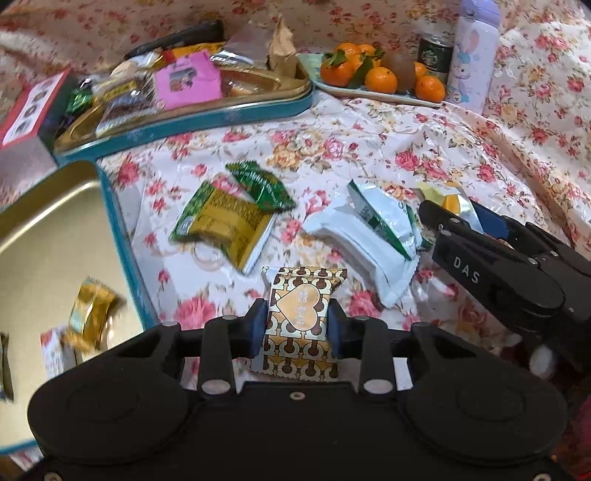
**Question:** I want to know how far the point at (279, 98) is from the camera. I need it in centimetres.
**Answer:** around 24.8 cm

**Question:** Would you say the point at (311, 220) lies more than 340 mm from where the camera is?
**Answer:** no

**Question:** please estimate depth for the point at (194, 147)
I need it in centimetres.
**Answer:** around 23.1 cm

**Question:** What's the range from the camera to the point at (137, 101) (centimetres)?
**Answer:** around 20.7 cm

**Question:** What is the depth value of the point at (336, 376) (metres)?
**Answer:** around 0.132 m

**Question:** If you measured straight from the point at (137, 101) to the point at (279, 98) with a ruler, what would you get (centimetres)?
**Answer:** around 14.2 cm

